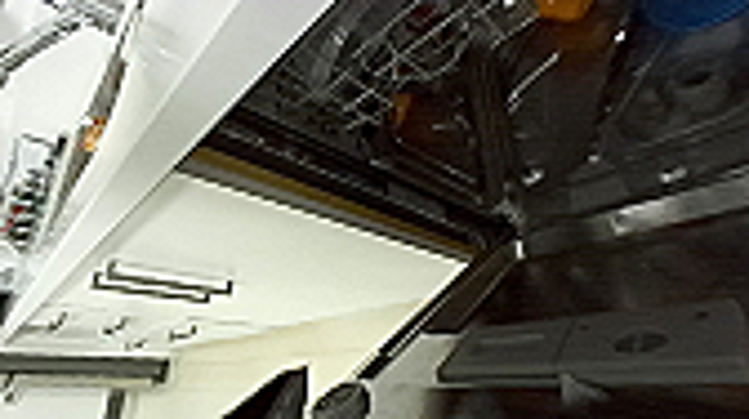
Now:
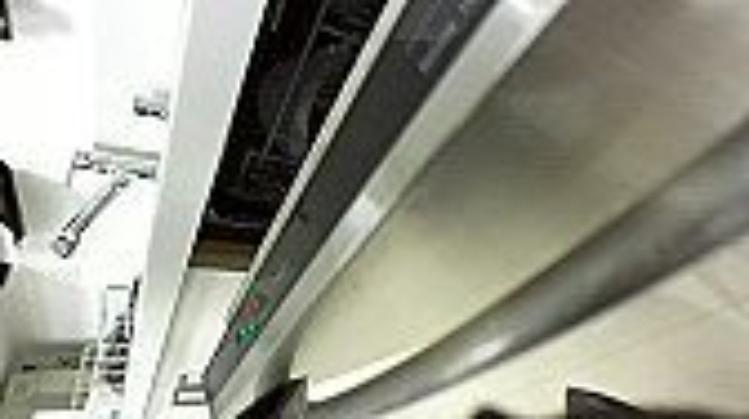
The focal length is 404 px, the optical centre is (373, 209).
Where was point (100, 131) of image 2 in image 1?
out of view
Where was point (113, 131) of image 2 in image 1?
out of view
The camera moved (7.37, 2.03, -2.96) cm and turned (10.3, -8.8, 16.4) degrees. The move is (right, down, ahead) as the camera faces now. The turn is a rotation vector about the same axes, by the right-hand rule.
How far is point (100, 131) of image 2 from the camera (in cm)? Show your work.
Match in image 1: out of view, so can't triangulate
Depth ≈ 94.7 cm
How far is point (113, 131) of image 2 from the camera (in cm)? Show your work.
Match in image 1: out of view, so can't triangulate
Depth ≈ 95.5 cm
